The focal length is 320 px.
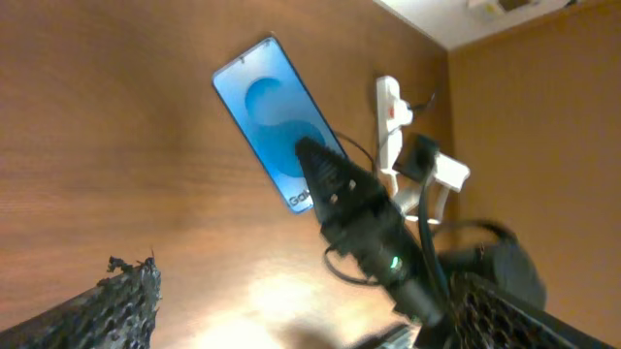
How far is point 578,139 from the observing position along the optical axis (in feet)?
2.470

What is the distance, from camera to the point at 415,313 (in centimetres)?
28.9

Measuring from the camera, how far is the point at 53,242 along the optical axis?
29.4 centimetres

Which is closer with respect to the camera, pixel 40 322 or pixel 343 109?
pixel 40 322

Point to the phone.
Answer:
(272, 115)

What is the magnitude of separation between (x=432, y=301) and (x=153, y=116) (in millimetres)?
354

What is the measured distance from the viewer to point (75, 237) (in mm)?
305

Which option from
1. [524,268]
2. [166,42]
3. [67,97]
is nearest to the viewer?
[524,268]

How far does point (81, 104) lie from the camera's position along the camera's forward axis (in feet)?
1.038

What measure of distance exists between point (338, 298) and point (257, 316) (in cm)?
17.4

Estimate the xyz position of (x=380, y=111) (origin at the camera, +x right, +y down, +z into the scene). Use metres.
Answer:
(0.150, -0.137, 0.681)

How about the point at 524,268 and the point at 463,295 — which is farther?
the point at 524,268

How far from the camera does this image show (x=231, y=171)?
43.2 centimetres

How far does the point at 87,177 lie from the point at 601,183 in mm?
977

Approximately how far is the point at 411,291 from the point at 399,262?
1.18 inches

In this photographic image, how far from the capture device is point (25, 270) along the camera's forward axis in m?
0.279

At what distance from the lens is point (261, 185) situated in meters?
0.464

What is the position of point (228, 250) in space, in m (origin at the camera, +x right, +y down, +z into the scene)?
(-0.111, 0.101, 0.421)
